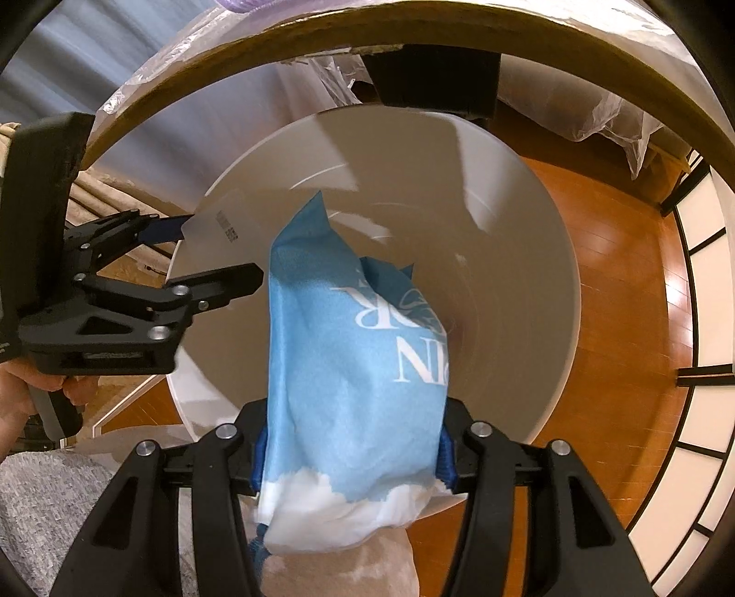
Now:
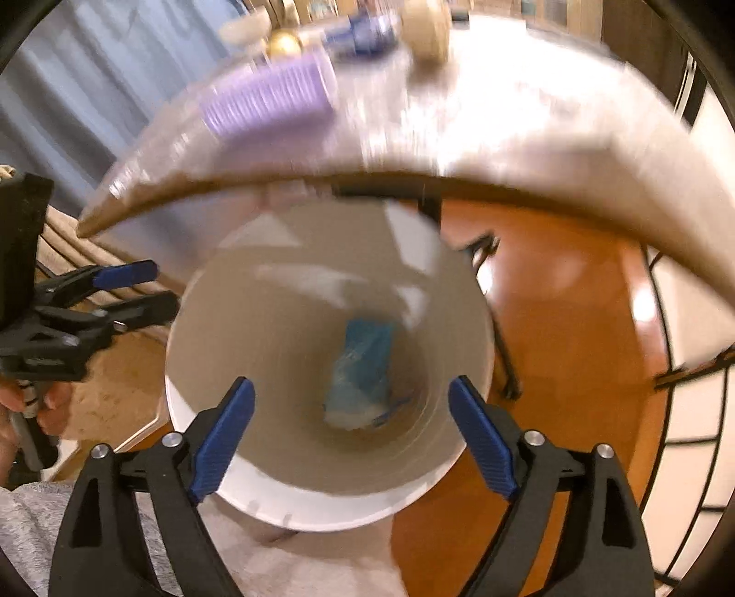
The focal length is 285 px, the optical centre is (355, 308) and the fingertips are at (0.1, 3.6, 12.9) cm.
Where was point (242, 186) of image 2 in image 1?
[254, 57]
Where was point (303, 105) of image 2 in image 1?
out of view
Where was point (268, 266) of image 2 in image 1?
[297, 190]
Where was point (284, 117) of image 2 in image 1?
out of view
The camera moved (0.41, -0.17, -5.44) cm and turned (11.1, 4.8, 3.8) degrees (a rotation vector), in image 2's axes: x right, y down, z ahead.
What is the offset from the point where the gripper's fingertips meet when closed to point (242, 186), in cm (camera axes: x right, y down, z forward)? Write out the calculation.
In image 1: (254, 57)
Lens distortion: too large to triangulate
Depth ≈ 13.1 cm
Right of the camera ≈ -5.9 cm
Down from the camera ≈ -6.4 cm
Offset = (right, down, depth) − fingertips = (-5.9, -6.4, 13.1) − (0.1, 3.6, 12.9) = (-6.0, -10.0, 0.2) cm
Is that point where the fingertips would close? no
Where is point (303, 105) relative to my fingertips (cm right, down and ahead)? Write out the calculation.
In image 1: out of view, so can't triangulate
Depth ≈ 11.9 cm
Right of the camera ≈ -2.7 cm
Down from the camera ≈ -10.6 cm
Offset = (right, down, depth) − fingertips = (-2.7, -10.6, 11.9) − (0.1, 3.6, 12.9) = (-2.8, -14.2, -1.0) cm
Is that point where the fingertips would close? no
